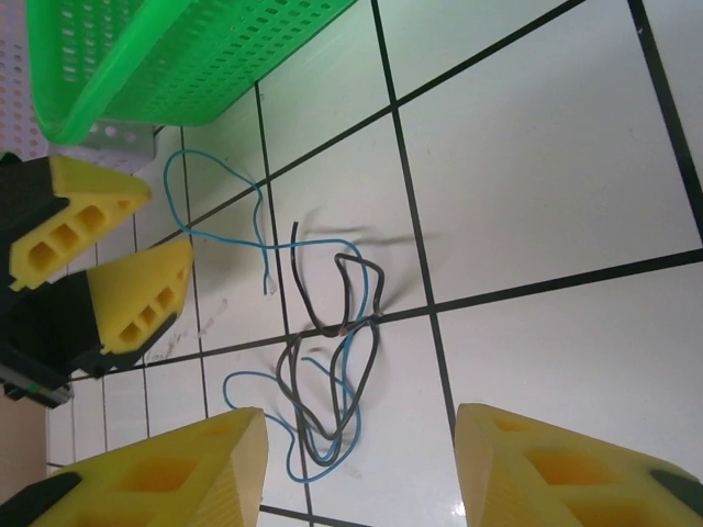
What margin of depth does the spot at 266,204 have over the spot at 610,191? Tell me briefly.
I'd say 126 mm.
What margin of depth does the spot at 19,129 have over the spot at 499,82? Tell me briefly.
I'd say 332 mm.
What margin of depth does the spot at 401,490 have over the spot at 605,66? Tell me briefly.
I'd say 50 mm.
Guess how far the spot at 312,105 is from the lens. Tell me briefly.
That's 250 mm.
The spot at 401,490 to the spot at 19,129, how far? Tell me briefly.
My estimate is 582 mm.
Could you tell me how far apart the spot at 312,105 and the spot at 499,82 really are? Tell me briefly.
Just about 112 mm.
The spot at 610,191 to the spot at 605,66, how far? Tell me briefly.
Just about 44 mm.
